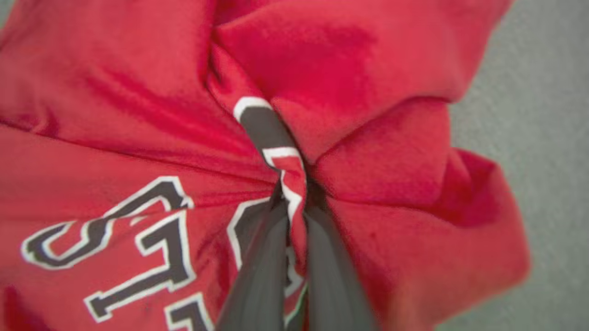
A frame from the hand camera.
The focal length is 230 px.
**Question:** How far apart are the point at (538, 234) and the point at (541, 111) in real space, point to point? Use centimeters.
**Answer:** 6.3

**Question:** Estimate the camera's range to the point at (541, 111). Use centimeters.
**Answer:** 10.8

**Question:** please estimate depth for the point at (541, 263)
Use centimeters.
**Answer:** 11.0

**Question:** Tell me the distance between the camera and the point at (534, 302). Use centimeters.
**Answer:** 11.1

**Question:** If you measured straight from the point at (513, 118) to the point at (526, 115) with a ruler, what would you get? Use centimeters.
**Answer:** 0.9

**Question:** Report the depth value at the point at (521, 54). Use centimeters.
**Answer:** 10.5

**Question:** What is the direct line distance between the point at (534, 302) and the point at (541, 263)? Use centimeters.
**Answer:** 2.2

